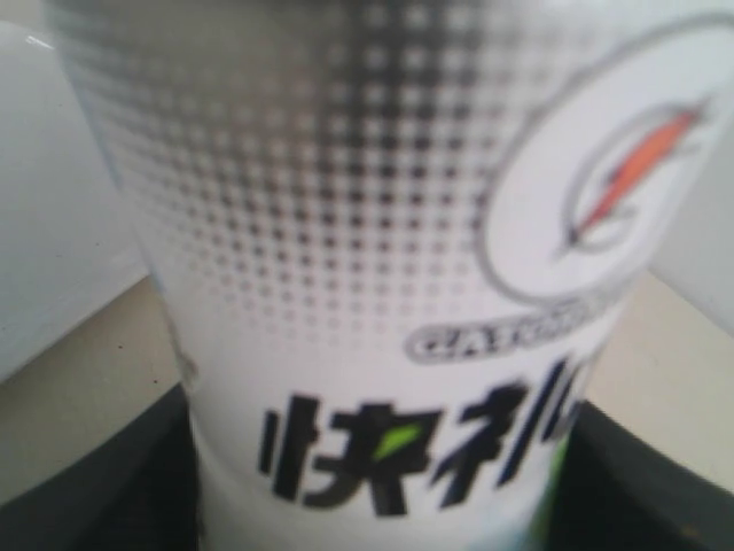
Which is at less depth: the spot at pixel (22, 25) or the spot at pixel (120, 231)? the spot at pixel (120, 231)
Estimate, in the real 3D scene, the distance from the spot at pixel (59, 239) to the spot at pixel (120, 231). 22mm
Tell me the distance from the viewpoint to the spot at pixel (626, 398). 257mm
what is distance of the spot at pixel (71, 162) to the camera 248mm
